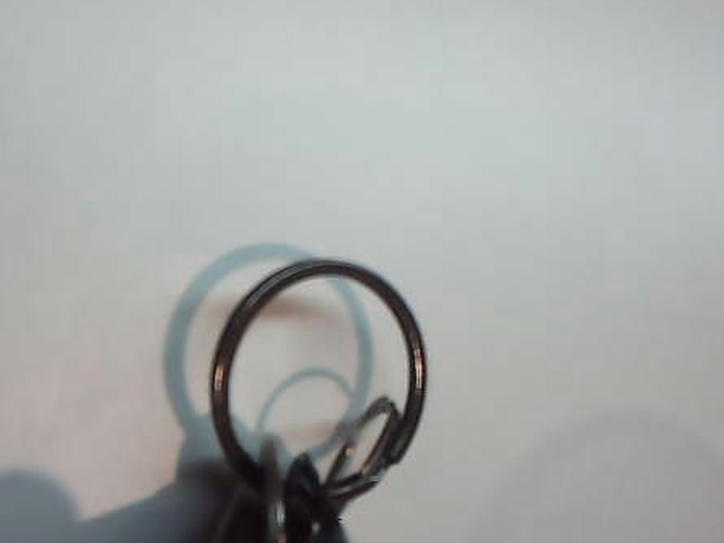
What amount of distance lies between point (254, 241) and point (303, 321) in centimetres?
1.4

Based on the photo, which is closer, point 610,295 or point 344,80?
point 344,80

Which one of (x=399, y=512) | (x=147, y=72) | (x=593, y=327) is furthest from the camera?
(x=593, y=327)

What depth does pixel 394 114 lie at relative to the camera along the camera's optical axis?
0.398 feet

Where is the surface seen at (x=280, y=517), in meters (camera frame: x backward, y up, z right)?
(-0.096, -0.032, -0.010)

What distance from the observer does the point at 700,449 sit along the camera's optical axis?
16.2 centimetres

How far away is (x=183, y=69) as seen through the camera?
0.102m

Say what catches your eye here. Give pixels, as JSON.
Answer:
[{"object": "round metal ring", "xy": [417, 338]}]

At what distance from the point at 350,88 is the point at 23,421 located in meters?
0.067

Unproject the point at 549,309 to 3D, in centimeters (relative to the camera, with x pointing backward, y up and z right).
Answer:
(-13.9, -0.7, 3.5)

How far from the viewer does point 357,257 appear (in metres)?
0.117

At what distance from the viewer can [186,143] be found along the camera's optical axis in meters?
0.102

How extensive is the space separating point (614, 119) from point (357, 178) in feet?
0.208

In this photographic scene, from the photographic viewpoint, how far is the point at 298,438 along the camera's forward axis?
0.365ft

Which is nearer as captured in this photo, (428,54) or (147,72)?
(147,72)

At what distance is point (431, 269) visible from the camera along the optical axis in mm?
125

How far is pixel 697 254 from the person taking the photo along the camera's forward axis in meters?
0.163

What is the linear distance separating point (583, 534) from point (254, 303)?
8.4 centimetres
